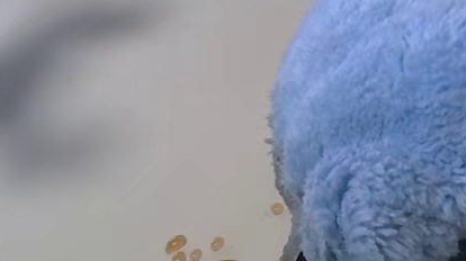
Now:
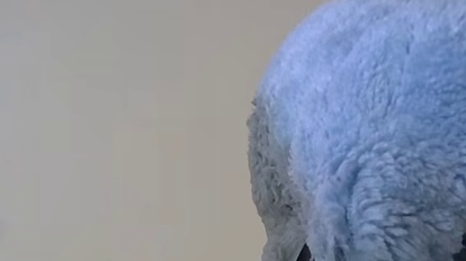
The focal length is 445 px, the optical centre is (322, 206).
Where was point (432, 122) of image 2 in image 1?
moved
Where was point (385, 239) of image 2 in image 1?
moved
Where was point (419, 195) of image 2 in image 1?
moved
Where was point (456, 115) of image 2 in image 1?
moved
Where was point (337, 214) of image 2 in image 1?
moved
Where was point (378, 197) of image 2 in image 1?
moved
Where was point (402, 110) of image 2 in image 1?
moved
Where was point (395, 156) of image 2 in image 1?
moved
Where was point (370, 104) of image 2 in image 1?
moved
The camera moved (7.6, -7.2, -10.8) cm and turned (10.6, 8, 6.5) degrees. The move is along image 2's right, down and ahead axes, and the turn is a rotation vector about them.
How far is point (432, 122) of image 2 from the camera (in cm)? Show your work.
Match in image 1: it moved, so can't triangulate
Estimated depth ≈ 8.0 cm
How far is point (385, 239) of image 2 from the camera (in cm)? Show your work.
Match in image 1: it moved, so can't triangulate
Estimated depth ≈ 7.7 cm
